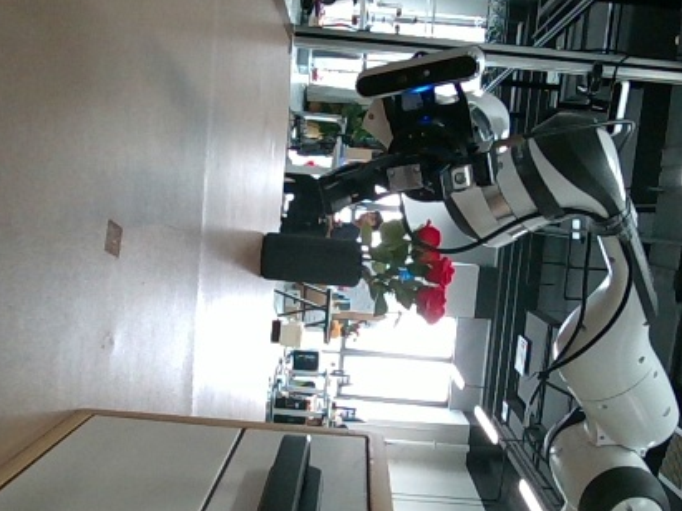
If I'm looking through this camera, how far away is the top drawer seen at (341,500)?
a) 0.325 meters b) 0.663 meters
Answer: a
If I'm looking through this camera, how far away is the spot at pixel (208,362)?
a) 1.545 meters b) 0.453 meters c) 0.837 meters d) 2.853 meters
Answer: c
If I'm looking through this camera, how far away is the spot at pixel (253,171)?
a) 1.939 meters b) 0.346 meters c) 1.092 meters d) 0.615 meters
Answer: c
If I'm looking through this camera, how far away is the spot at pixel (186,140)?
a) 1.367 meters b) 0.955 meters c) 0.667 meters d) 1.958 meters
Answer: c
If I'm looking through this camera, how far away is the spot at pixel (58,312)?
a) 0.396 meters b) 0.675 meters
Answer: a
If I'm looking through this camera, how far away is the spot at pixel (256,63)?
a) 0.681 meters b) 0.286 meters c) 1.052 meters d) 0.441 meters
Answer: c
